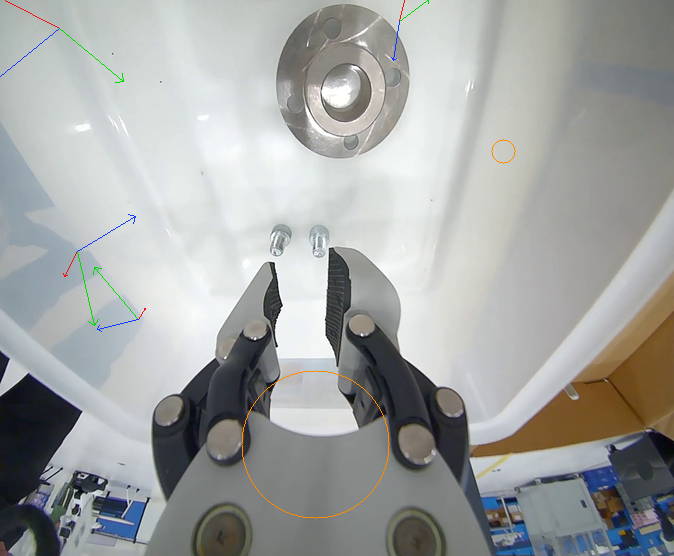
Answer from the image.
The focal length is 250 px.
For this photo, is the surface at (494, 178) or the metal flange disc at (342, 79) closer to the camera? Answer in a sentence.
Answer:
Between the surface at (494, 178) and the metal flange disc at (342, 79), the one that comes first in depth is the metal flange disc at (342, 79).
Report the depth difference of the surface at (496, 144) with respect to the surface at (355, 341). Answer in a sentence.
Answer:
How much farther the surface at (496, 144) is than the surface at (355, 341) from the camera: 39mm.
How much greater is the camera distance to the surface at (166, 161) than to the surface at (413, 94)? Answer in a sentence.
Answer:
The depth gap between the surface at (413, 94) and the farther surface at (166, 161) is 25mm.
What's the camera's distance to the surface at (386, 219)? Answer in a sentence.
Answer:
The photo places the surface at (386, 219) at a depth of 152mm.
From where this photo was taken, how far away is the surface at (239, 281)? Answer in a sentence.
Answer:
In camera coordinates, the surface at (239, 281) has a depth of 191mm.
